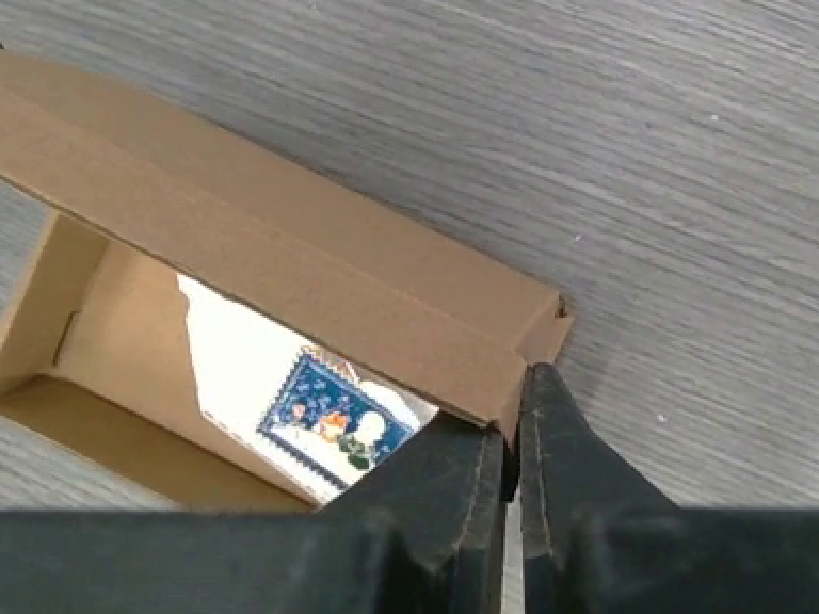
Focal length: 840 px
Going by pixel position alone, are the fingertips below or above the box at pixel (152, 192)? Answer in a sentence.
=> The fingertips appear below the box at pixel (152, 192) in the image.
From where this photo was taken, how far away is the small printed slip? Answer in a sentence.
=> The scene depth at the small printed slip is 22.4 centimeters.
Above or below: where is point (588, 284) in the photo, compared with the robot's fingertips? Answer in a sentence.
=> Point (588, 284) appears above the robot's fingertips in the photo.
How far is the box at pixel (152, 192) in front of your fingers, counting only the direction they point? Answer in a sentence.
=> In the gripper's forward direction, the gap from the tips to the box at pixel (152, 192) measures 0.7 centimeters.
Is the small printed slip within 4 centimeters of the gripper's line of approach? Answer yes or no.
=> no
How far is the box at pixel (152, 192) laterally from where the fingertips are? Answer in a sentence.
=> To line the gripper up with the box at pixel (152, 192), it needs to move 5.3 centimeters to the left.
